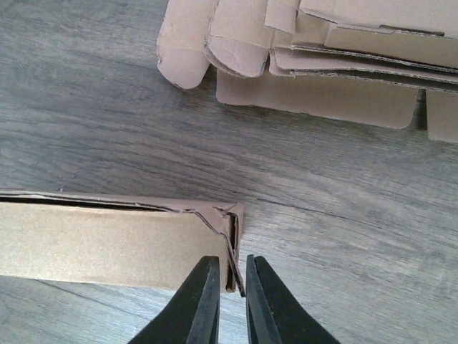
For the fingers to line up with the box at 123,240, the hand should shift 4.8 cm left.
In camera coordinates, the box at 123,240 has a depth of 12.3 cm.
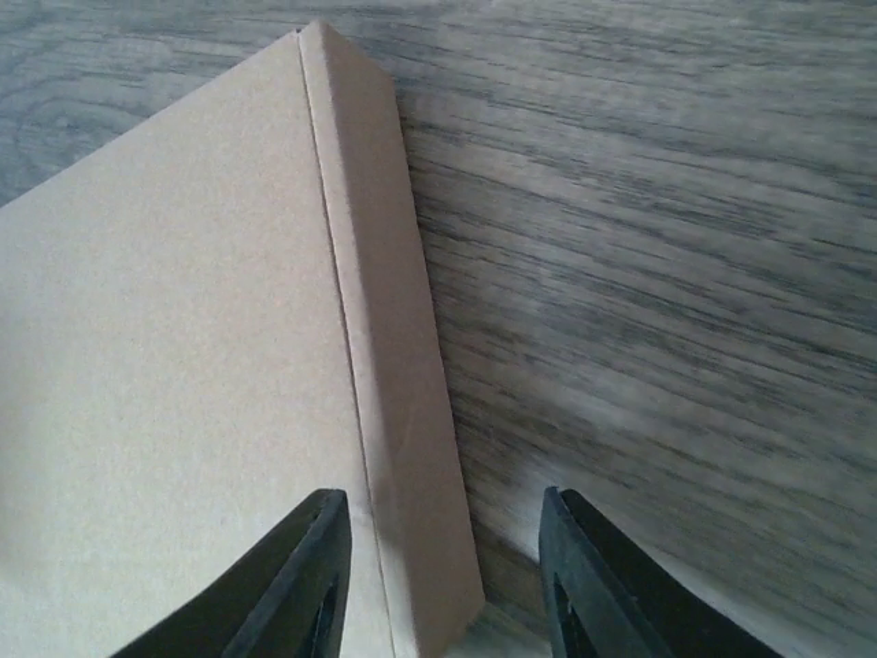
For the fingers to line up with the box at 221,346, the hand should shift 5.0 cm left.
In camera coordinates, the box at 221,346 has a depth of 12.0 cm.
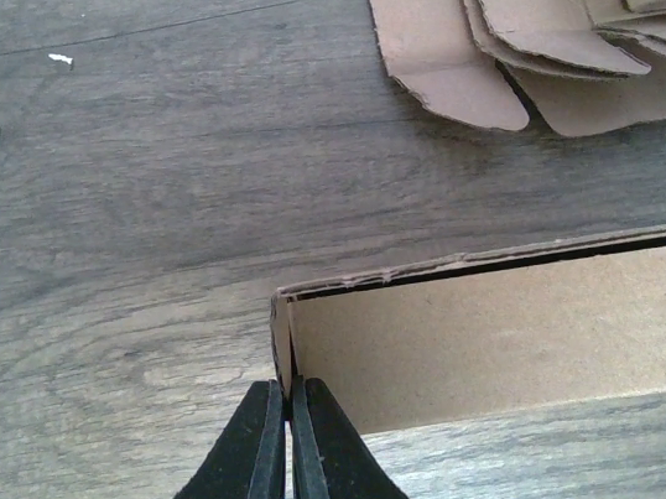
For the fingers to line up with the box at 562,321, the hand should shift 5.6 cm right.
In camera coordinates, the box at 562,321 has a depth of 9.8 cm.
